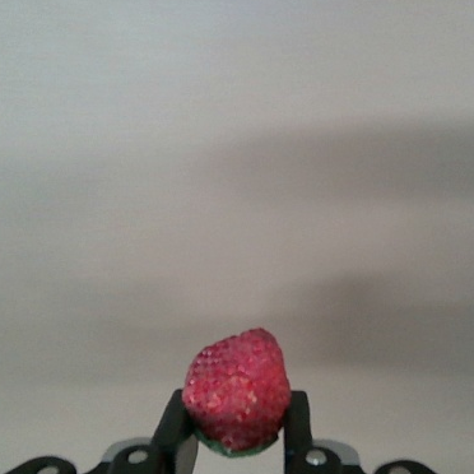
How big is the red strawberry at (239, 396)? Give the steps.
Physical size ~ 3.3 cm
Edge pixels: (220, 342), (258, 450)
Size in pixels = sqrt((258 - 220)**2 + (450 - 342)**2) = 114 px
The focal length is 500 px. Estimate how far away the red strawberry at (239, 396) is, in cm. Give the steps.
Distance from the camera = focal length * physical size / size in pixels = 500 * 3.3 / 114 = 14.5 cm
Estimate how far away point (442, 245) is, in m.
0.216
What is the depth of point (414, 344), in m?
0.231
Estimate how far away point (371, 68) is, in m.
0.196
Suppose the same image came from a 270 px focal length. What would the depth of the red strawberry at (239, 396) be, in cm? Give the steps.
Distance from the camera = focal length * physical size / size in pixels = 270 * 3.3 / 114 = 7.8 cm
